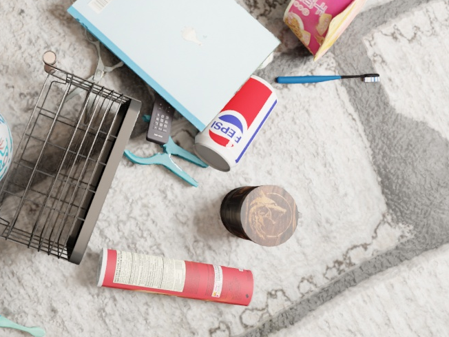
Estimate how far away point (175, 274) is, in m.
0.85
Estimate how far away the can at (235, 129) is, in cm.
89.6
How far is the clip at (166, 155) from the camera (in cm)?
90.9
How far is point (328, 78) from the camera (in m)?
0.96
